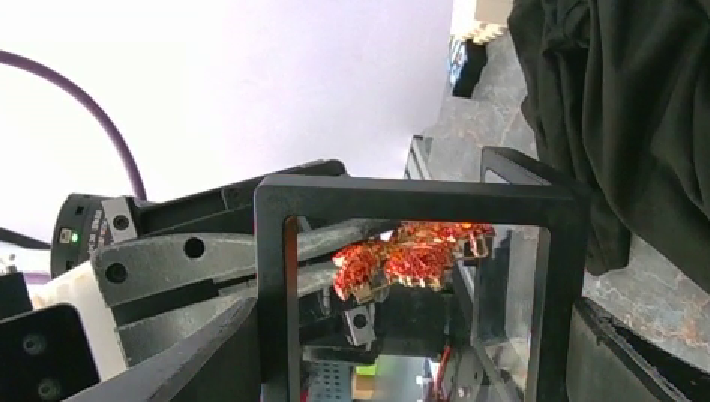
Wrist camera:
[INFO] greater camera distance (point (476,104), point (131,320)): Point (476,104)
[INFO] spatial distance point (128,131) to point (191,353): 71.5 cm
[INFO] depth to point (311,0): 72.1 cm
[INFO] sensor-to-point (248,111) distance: 77.3 cm
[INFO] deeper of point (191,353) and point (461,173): Point (461,173)
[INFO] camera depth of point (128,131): 77.7 cm
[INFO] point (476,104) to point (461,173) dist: 6.5 cm
